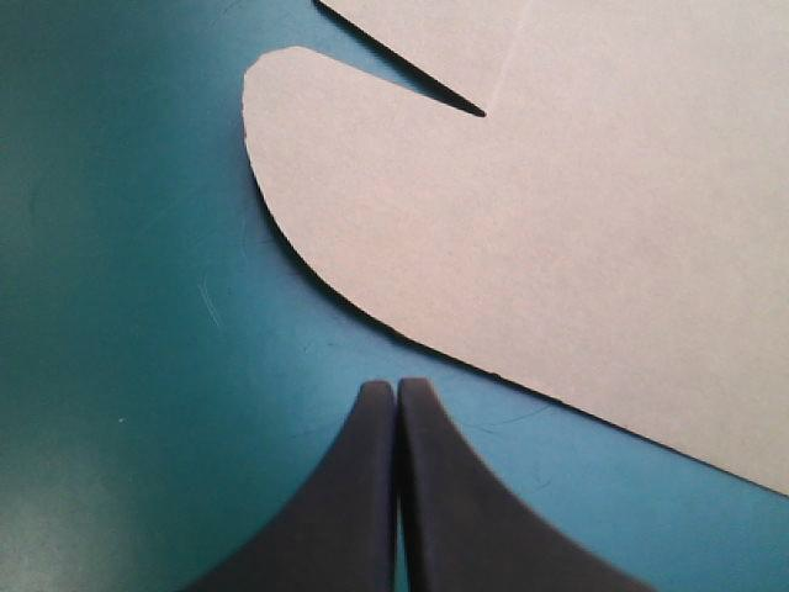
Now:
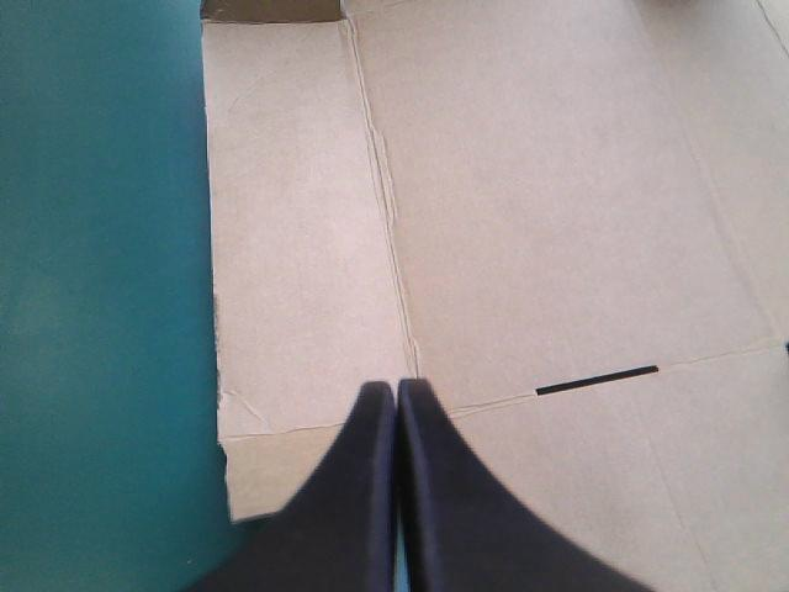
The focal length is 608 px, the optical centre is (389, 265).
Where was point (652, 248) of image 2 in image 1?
[743, 69]
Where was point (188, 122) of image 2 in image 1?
out of view
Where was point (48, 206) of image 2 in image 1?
out of view
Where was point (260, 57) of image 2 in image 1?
out of view
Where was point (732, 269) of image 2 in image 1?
out of view
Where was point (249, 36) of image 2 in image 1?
out of view
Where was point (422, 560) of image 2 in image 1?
on the gripper
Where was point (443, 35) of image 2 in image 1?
out of view
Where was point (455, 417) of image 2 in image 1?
[479, 263]
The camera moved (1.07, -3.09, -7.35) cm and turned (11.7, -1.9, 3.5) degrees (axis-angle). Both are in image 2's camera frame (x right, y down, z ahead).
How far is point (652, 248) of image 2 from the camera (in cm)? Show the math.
Same point in image 1: (743, 69)
Lens distortion: small
Without the rotation = (743, 69) rotated by (-11.7, 1.9, -3.5) degrees = (744, 176)
Shift in x = 744 − 652 = 92 px
Pixels from centre = 744 − 389 = 355 px
Depth = (focal length × move right − pixels from centre × move ahead) / shift = (608 × 1.07 − 355 × (-7.35)) / 92 = (650.56 − (-2609.25)) / 92 = 3259.81 / 92 = 35.4 cm
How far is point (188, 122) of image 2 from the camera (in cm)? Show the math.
Same point in image 1: out of view, so can't triangulate
Estimated depth ≈ 38.1 cm
